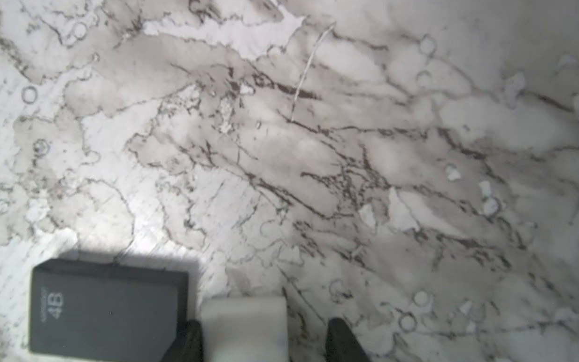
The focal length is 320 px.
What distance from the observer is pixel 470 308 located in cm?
10.0

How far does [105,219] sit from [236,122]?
1.98 inches

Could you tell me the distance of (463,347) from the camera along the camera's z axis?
0.331 ft

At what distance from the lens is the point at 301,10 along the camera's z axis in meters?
0.091

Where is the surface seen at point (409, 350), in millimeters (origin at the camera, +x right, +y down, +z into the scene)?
(35, 47, 101)

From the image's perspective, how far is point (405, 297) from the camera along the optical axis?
0.325 feet

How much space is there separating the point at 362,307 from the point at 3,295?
0.379 ft

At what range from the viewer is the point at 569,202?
97 millimetres

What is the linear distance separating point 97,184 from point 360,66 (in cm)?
8.7

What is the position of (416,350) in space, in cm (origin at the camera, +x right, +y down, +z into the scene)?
(3.7, 4.7, 10.1)

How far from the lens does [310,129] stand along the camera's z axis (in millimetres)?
94

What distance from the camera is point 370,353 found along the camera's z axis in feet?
0.330

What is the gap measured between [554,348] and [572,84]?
2.78 inches

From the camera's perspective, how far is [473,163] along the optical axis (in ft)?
0.313

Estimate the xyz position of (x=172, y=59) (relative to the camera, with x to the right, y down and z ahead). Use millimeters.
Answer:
(-36, -35, 92)

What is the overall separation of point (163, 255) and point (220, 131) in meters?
0.040

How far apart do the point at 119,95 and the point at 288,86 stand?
0.170 feet

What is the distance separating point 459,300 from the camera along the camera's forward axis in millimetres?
99
